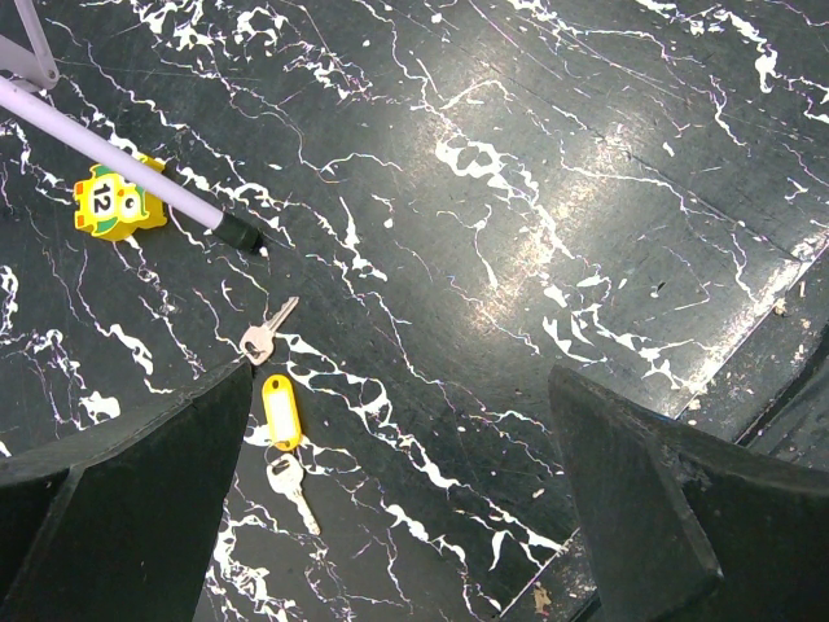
Reading across the image the way English is read, which one comes earlier, the small yellow dotted block near x=117, y=205 or the yellow key tag near x=280, y=410?
The small yellow dotted block
Which is nearer the right edge of the frame, the loose silver key near x=270, y=329 or the small yellow dotted block near x=117, y=205?
The loose silver key
